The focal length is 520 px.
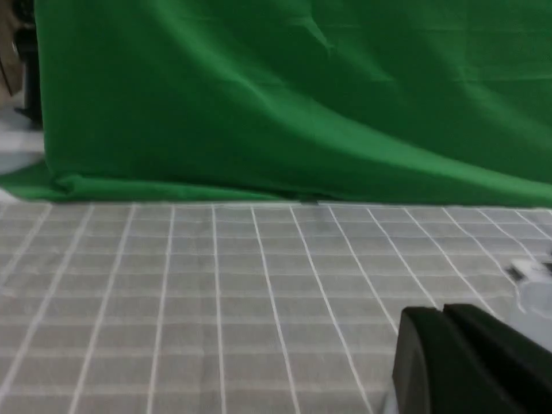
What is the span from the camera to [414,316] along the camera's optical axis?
0.363 feet

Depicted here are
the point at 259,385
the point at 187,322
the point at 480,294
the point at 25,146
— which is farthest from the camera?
the point at 25,146

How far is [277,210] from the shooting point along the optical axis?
1.992 ft

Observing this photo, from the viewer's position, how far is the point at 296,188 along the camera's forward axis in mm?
627

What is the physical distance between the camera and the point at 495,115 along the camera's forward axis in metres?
0.638

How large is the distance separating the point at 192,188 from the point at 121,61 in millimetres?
164

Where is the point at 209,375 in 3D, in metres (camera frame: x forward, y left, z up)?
(0.362, 0.047, -0.119)

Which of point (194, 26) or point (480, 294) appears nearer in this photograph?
point (480, 294)

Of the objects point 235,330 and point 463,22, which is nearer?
point 235,330

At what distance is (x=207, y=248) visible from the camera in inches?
20.47

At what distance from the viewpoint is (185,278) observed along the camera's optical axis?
18.47 inches

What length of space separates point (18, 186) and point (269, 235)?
32.2cm

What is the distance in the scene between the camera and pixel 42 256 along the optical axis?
487mm

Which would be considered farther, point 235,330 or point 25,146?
point 25,146

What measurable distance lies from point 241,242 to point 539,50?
0.404 metres

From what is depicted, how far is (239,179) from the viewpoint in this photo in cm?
61.9

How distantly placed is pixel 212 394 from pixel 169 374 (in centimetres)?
3.6

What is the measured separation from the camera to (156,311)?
42.3 centimetres

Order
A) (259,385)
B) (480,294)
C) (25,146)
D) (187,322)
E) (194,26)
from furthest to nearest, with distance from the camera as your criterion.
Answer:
(25,146), (194,26), (480,294), (187,322), (259,385)

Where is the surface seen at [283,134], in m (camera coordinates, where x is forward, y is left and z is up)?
(0.595, -0.008, 0.083)

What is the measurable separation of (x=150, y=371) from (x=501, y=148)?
505 millimetres

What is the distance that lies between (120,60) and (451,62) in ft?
1.205

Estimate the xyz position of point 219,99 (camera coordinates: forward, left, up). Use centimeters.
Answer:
(57.5, 6.2, 11.9)
